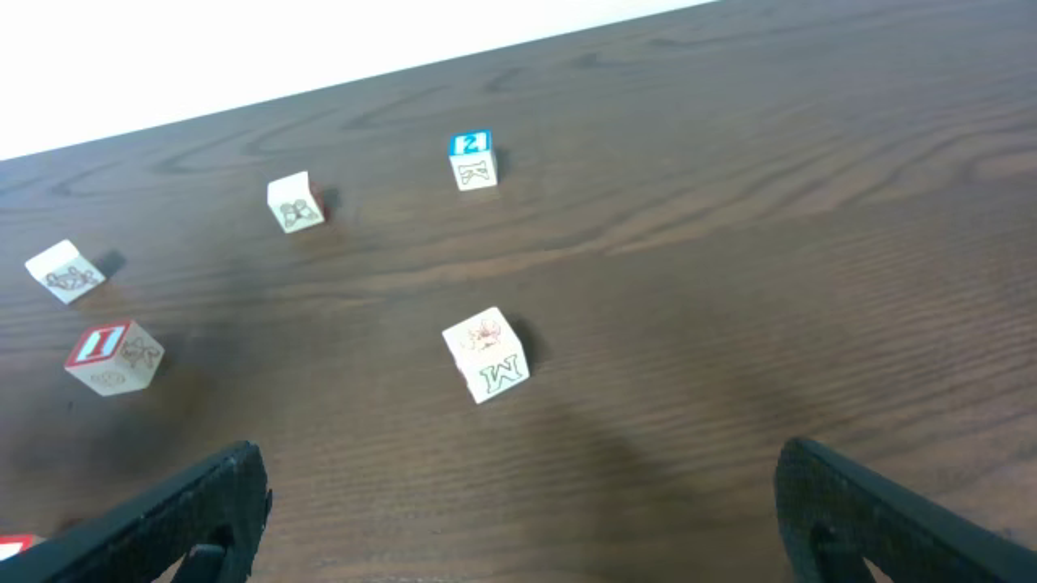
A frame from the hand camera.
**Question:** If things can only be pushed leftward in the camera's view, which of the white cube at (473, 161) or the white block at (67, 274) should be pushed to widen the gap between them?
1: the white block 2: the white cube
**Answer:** 1

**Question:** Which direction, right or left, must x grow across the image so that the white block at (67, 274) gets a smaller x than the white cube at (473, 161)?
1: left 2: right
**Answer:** 2

